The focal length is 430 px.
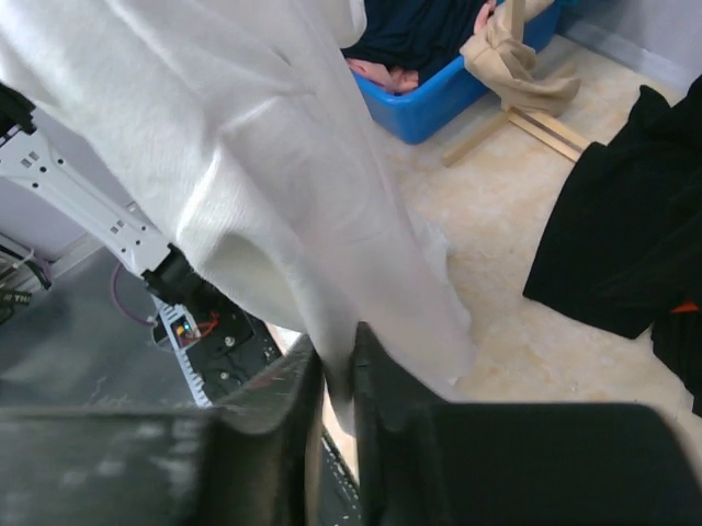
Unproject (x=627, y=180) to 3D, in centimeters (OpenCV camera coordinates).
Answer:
(35.1, -10.9, 53.8)

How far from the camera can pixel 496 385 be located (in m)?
0.512

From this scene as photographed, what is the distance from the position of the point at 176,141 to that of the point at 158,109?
0.033 ft

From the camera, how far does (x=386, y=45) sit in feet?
2.191

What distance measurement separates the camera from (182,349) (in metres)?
0.644

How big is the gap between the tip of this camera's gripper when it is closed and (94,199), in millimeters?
436

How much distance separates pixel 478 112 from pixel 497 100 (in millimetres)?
39

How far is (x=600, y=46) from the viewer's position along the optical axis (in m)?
0.727

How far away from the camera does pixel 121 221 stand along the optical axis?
49.4 cm

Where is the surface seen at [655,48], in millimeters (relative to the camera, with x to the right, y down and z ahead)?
(485, -347, 677)

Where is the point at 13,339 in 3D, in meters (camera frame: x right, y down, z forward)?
(-0.590, 0.127, 0.742)

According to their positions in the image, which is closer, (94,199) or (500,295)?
(94,199)

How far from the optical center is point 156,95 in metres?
0.117

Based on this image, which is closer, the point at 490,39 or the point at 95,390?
the point at 490,39

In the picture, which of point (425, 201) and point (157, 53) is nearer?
point (157, 53)

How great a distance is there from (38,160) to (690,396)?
725mm

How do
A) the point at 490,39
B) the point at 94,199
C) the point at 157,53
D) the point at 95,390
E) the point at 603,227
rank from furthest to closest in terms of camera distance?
the point at 95,390 → the point at 490,39 → the point at 603,227 → the point at 94,199 → the point at 157,53

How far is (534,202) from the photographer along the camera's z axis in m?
0.616

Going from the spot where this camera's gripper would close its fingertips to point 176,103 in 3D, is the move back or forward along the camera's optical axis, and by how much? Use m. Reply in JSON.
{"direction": "back", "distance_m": 0.030}

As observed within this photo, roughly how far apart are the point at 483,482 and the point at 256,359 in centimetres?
60.4

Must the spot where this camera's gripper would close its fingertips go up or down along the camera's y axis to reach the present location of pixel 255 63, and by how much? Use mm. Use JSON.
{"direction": "up", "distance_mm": 89}

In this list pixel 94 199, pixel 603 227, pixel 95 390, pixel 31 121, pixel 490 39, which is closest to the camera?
pixel 31 121

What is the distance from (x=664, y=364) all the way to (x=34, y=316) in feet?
3.144

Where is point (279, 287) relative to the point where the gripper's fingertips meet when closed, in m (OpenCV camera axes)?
(-0.018, -0.014, -0.019)

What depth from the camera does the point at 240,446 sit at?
34 millimetres

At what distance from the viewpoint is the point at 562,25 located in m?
0.767

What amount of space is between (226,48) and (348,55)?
58.7cm
